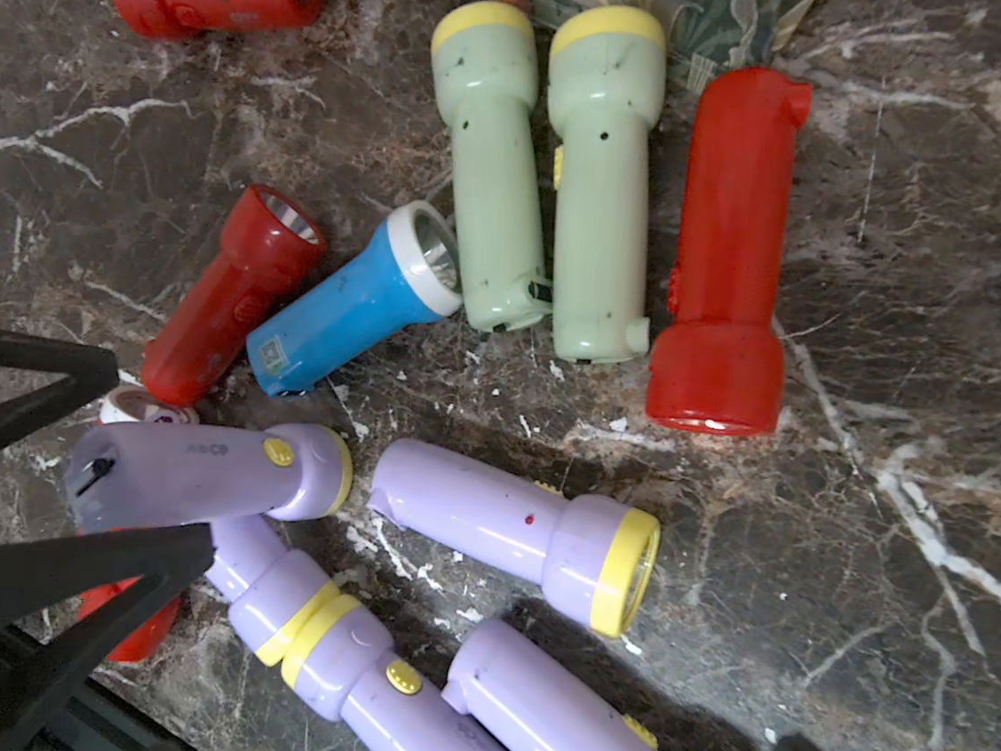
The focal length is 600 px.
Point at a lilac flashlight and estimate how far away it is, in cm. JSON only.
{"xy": [208, 472], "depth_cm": 23.3}
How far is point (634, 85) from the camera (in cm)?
22.2
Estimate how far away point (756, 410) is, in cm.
20.0
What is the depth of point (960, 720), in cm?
20.5
